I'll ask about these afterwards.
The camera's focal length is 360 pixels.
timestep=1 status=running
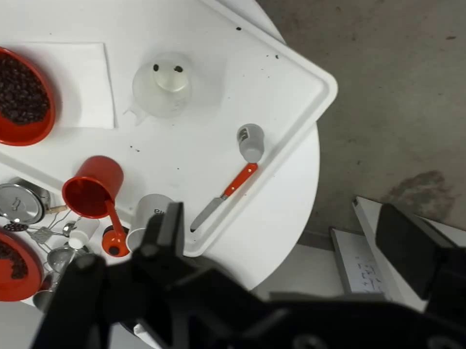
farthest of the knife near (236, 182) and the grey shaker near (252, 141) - The knife.
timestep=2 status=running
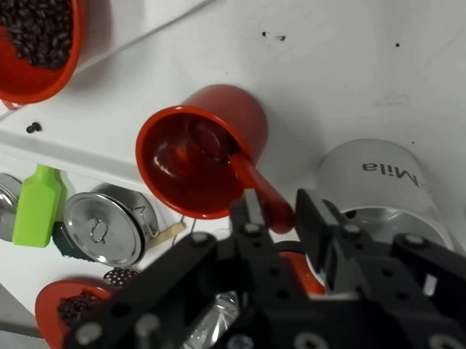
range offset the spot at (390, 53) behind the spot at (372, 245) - 5.0 in.
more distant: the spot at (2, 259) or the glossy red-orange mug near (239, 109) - The spot at (2, 259).
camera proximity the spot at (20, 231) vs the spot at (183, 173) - The spot at (183, 173).
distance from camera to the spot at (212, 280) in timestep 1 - 3.7 in.
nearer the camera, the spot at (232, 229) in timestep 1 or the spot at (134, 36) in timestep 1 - The spot at (134, 36) in timestep 1.
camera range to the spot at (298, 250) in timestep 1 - 62.1 in.
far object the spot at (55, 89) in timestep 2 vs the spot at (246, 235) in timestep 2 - The spot at (55, 89) in timestep 2.
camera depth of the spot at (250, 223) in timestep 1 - 28.0 in.
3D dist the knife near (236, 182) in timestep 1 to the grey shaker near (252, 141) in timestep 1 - 4.5 in.
